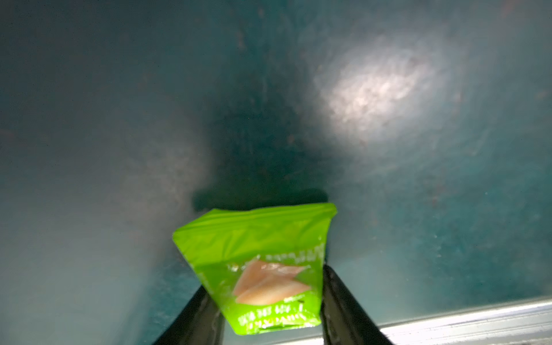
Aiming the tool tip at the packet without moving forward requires 0.004 m left and 0.031 m up.
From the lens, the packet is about 0.064 m away.
